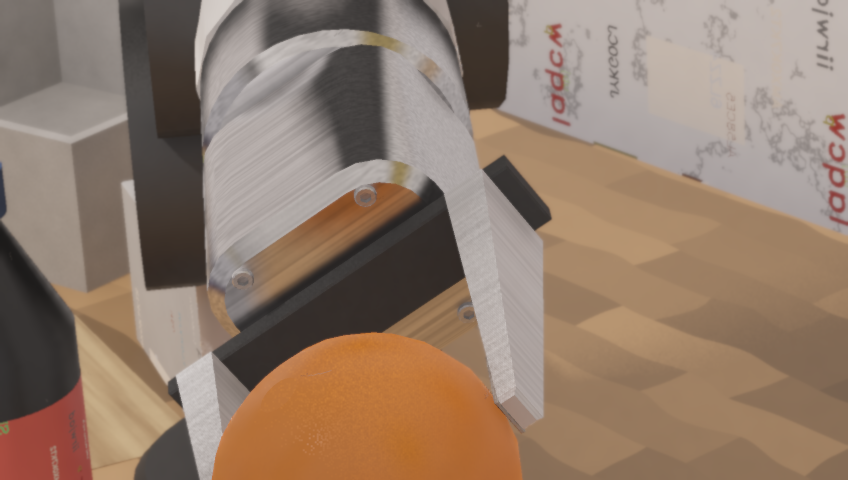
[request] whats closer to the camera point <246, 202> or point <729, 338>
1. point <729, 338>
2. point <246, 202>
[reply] 2. point <246, 202>
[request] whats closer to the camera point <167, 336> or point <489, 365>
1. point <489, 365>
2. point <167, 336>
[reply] 1. point <489, 365>
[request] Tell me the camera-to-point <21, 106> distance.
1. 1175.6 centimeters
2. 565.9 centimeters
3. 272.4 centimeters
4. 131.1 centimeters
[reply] 4. 131.1 centimeters
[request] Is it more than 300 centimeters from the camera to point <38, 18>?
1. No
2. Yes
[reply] 1. No
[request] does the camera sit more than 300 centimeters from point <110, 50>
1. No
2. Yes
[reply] 1. No
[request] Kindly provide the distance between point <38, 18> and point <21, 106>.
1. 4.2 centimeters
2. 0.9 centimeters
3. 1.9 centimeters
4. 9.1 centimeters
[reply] 1. 4.2 centimeters
